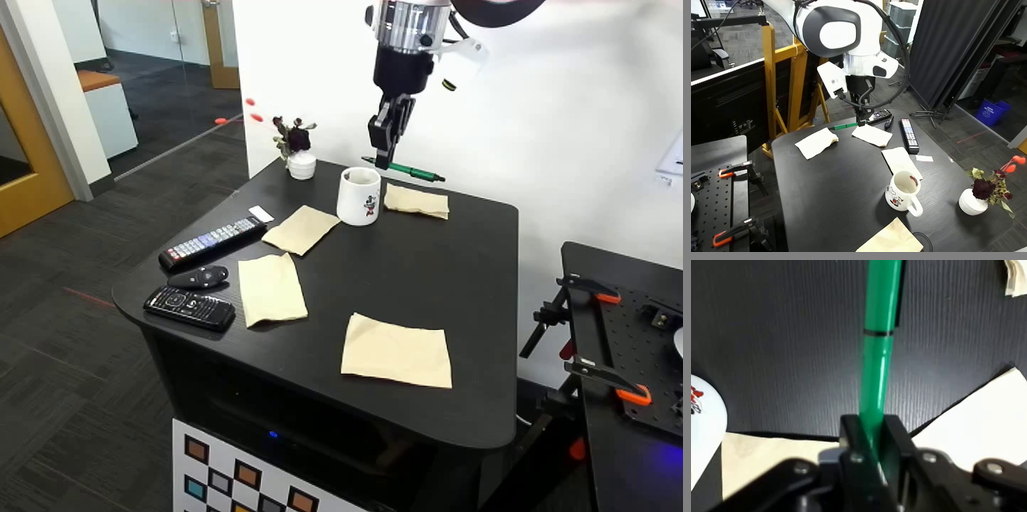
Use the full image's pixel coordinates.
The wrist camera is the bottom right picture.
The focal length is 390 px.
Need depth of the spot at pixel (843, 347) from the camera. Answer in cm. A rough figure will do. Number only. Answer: 38
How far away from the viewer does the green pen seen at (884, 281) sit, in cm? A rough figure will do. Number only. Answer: 15
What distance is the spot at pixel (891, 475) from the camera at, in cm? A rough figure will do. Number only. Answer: 15
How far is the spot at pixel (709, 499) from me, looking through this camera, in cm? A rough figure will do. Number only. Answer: 44
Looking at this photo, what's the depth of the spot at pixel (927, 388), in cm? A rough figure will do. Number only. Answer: 41
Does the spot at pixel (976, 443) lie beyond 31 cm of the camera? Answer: Yes.
